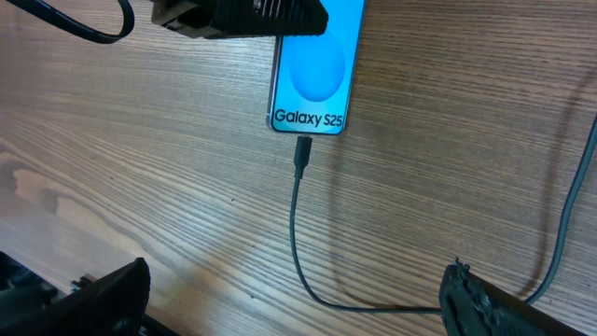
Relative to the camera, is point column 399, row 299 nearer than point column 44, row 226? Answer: yes
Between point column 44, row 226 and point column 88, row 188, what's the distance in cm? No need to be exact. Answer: approximately 16 centimetres
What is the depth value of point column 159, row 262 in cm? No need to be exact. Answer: approximately 39 centimetres
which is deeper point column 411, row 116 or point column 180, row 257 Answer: point column 180, row 257
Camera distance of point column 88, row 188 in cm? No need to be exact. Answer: approximately 43 centimetres
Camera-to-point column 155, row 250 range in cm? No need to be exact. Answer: approximately 39 centimetres
